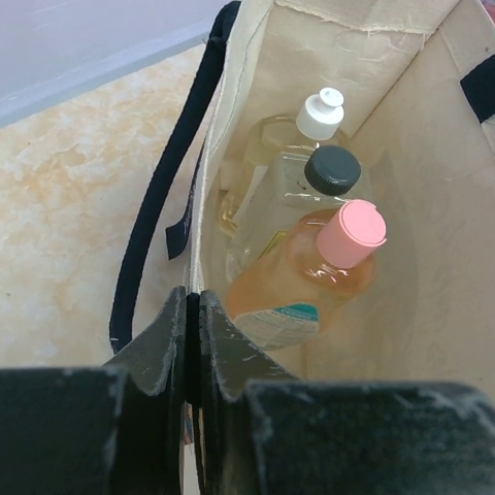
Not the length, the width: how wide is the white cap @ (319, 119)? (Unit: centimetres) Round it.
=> 3
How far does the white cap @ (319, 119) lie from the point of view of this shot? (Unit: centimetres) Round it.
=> 29
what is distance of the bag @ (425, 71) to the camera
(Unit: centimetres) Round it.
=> 28
